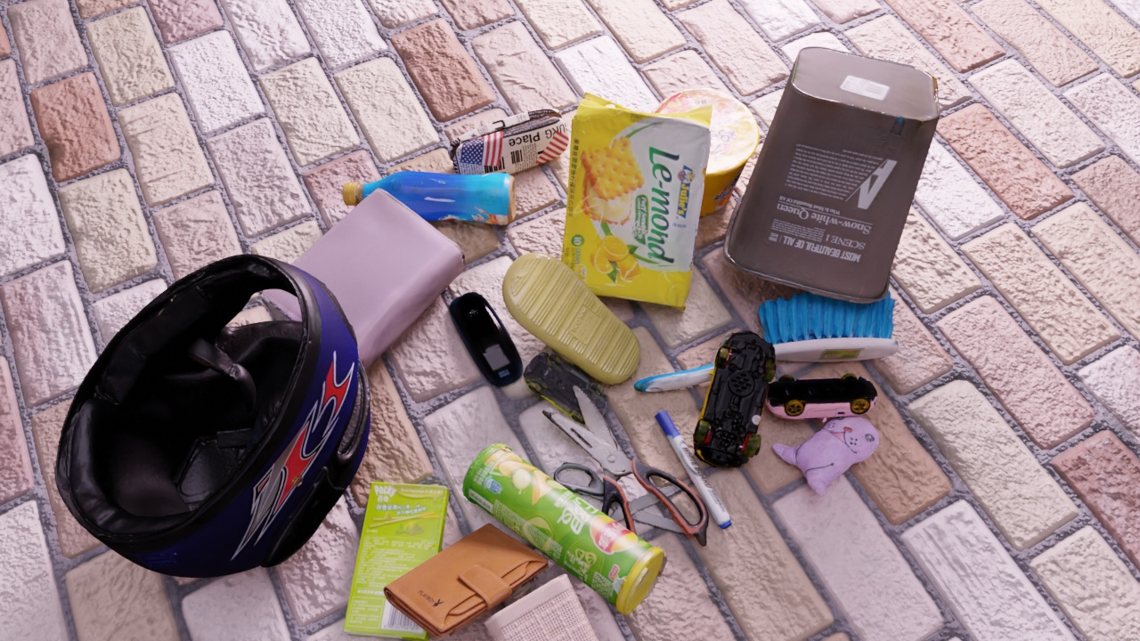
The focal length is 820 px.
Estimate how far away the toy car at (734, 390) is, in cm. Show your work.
Opposite edges: (756, 333), (717, 467)
Actual size parallel to the image plane ≈ 15.5 cm
Size in the image = √((756 - 717)² + (467 - 333)²) = 140 px
Distance from the camera = focal length × actual size / size in the image = 820 × 15.5 / 140 = 90.8 cm
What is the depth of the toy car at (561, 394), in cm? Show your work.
Opposite edges: (532, 359), (603, 410)
Actual size parallel to the image plane ≈ 10.1 cm
Size in the image = √((603 - 532)² + (410 - 359)²) = 87 px
Distance from the camera = focal length × actual size / size in the image = 820 × 10.1 / 87 = 95.2 cm
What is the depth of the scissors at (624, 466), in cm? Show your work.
Opposite edges: (548, 408), (702, 545)
Actual size parallel to the image plane ≈ 22.2 cm
Size in the image = √((702 - 548)² + (545 - 408)²) = 206 px
Distance from the camera = focal length × actual size / size in the image = 820 × 22.2 / 206 = 88.4 cm
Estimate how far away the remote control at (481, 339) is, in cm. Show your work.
Opposite edges: (461, 295), (512, 383)
Actual size parallel to the image plane ≈ 12.2 cm
Size in the image = √((512 - 461)² + (383 - 295)²) = 102 px
Distance from the camera = focal length × actual size / size in the image = 820 × 12.2 / 102 = 98.1 cm
